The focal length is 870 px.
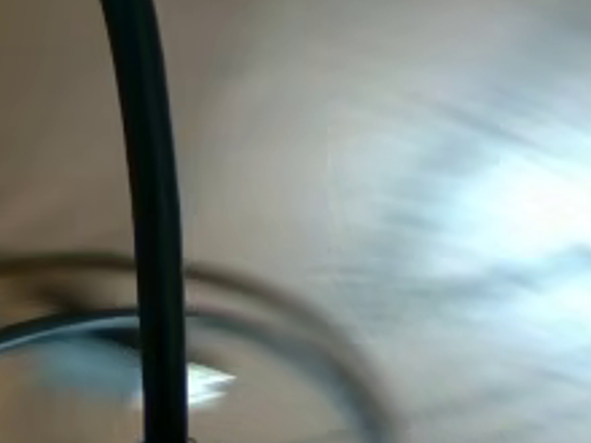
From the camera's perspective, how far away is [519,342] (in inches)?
7.10

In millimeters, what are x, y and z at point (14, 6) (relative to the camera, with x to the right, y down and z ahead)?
(-51, -39, 153)

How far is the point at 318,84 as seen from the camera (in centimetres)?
15.7

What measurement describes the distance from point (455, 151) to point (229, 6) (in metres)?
0.048

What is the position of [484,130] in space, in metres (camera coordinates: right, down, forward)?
(0.032, -0.016, 0.159)

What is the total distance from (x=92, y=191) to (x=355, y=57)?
0.058 metres

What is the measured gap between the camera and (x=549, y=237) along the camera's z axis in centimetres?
16.9

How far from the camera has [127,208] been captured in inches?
6.75

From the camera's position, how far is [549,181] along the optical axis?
6.42 inches

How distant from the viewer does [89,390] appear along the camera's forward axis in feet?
0.644

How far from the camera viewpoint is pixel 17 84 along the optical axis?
0.161 m

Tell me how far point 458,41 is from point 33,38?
0.075 metres

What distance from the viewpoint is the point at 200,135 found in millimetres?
163

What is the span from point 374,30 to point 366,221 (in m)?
0.037

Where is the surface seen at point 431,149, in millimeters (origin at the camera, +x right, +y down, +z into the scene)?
(23, -13, 162)

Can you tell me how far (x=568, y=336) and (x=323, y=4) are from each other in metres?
0.081

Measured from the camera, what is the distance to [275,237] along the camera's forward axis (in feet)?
0.568

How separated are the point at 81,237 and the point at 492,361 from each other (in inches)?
3.41
